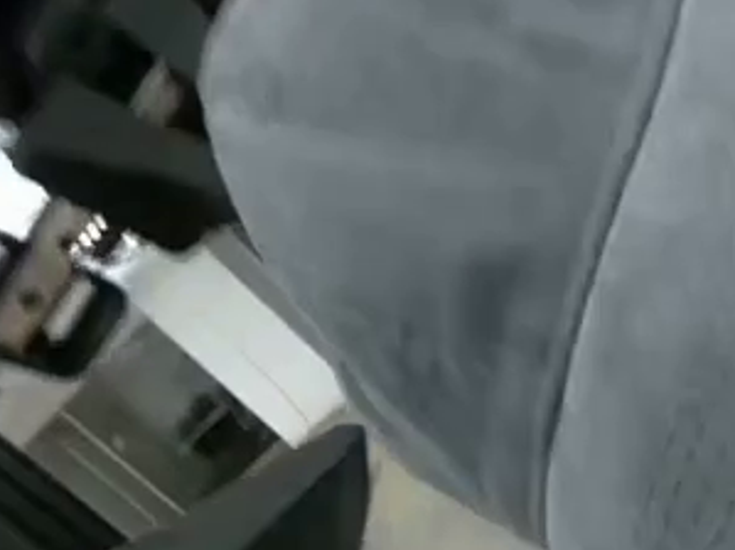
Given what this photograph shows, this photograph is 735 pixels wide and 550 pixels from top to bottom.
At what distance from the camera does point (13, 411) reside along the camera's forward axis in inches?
214.24

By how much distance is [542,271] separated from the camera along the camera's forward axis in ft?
0.312

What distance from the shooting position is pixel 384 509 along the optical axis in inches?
166.53

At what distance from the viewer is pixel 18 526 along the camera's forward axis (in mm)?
610

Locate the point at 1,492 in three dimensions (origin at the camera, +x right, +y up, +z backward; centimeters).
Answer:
(-25.6, -15.6, -60.8)

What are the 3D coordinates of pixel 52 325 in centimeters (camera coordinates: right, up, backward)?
(-9.3, -1.6, -26.0)

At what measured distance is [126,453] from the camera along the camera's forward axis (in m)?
5.449

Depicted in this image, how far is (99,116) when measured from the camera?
232 millimetres

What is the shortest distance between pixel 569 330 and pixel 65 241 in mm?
203

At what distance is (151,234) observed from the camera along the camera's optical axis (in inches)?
9.91

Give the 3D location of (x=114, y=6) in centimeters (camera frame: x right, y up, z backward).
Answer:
(-6.9, 7.5, -24.1)

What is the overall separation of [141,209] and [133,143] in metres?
0.021

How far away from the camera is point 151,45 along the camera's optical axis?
0.238 m

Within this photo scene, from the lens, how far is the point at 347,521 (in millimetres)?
95
